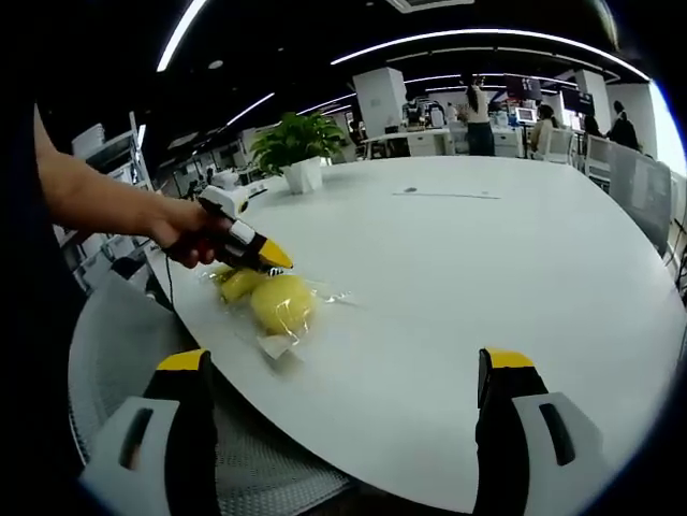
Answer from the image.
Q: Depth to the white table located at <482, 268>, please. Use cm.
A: The camera is 26.5 centimeters from the white table located at <482, 268>.
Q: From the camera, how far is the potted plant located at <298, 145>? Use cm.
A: About 74.6 centimeters.
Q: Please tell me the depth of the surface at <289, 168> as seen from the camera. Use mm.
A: Somewhere near 793 millimeters.
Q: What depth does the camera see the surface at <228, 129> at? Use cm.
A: Roughly 516.2 centimeters from the viewpoint.
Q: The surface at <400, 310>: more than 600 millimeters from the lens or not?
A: no
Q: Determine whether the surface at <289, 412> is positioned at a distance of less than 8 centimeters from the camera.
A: no
